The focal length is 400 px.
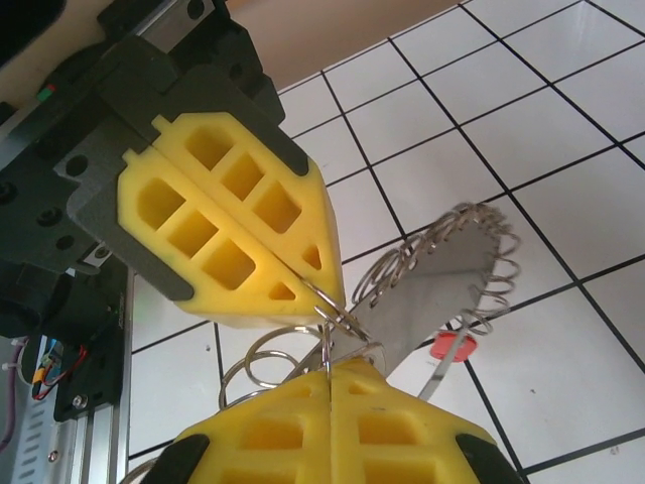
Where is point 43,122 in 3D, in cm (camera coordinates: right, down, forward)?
(-7.1, -3.2, 10.1)

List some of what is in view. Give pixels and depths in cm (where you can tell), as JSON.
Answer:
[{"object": "red tag", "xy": [453, 346], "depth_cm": 28.2}, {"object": "grey strip", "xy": [433, 283]}]

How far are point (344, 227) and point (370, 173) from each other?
6.9cm

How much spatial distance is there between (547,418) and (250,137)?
0.886 ft

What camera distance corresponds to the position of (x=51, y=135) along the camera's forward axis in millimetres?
101

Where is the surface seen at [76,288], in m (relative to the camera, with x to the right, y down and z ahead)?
(-0.246, 0.043, 0.394)

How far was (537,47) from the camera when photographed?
43.5cm

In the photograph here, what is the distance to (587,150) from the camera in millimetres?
350

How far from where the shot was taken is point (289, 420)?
0.070 m

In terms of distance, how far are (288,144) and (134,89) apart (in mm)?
41

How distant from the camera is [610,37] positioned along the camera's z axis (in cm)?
40.7

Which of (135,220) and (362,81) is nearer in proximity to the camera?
(135,220)

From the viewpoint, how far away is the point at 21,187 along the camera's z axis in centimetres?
10.2

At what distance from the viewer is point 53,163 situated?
0.104 meters

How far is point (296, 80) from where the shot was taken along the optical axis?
56.0cm

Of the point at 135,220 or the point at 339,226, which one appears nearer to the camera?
the point at 135,220

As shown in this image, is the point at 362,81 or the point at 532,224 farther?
the point at 362,81

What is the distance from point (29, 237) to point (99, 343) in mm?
350
